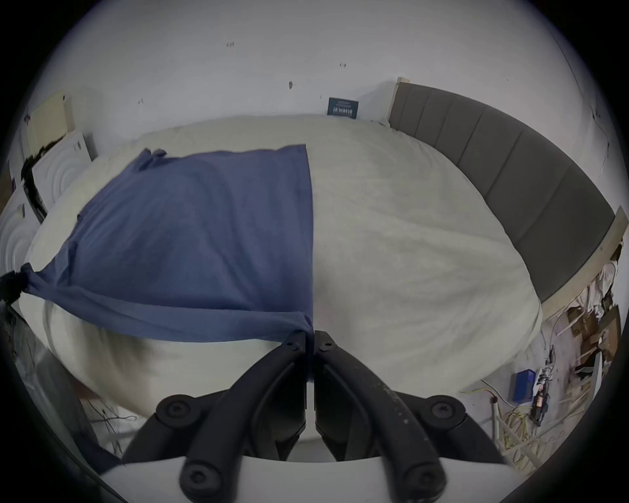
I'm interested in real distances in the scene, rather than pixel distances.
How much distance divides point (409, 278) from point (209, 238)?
0.266 m

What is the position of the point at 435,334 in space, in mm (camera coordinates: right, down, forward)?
(145, 99, 179)

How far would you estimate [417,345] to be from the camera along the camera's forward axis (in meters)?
0.172

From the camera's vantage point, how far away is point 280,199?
25.8cm

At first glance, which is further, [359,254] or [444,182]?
[444,182]

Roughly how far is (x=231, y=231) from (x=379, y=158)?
42.9cm

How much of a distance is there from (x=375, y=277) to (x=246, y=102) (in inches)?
44.16

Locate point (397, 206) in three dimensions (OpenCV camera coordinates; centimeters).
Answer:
(15.2, -8.4, 31.6)

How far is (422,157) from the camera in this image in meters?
0.499

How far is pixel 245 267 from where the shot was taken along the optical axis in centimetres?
19.8

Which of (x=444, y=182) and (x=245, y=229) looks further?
(x=444, y=182)

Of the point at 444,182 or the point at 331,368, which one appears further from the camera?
the point at 444,182

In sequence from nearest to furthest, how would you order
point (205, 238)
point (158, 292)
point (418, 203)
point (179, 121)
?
point (158, 292) < point (205, 238) < point (418, 203) < point (179, 121)

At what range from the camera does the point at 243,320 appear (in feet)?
0.461

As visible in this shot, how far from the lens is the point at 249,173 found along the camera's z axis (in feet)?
0.945

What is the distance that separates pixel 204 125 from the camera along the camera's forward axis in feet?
2.130

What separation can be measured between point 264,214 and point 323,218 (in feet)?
0.291

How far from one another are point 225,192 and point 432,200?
40.2cm

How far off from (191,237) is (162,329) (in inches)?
4.76

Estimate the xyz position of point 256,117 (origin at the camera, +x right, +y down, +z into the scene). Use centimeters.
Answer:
(-28.9, -67.5, 74.3)

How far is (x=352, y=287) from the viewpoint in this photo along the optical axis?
0.700 feet

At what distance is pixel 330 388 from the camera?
69 mm

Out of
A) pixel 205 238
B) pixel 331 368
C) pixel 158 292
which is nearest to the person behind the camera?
pixel 331 368
